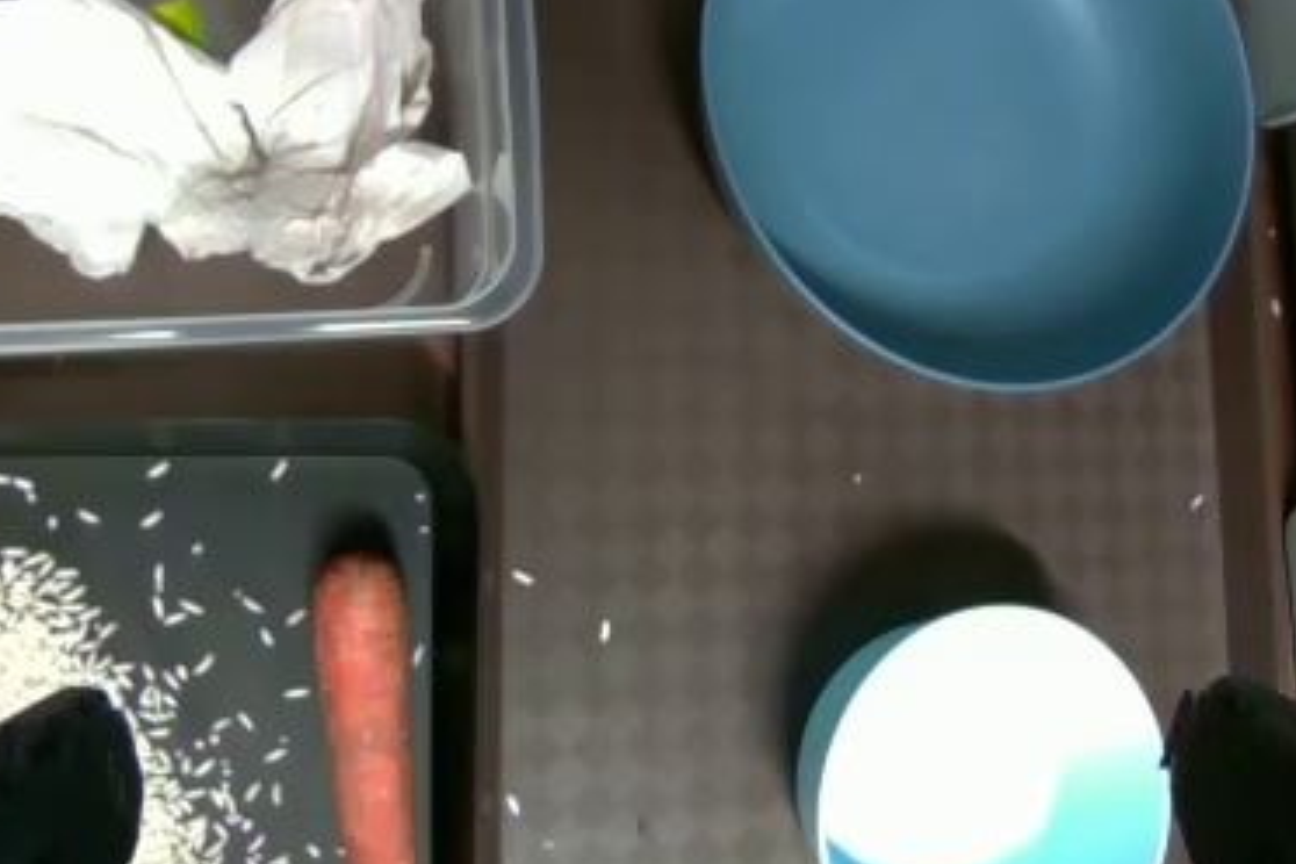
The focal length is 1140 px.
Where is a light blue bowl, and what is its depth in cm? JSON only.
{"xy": [973, 64], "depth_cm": 42.3}
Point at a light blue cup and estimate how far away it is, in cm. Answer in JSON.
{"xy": [980, 743], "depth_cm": 39.1}
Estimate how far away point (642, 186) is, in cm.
38.6
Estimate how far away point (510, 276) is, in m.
0.304
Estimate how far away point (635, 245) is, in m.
0.383
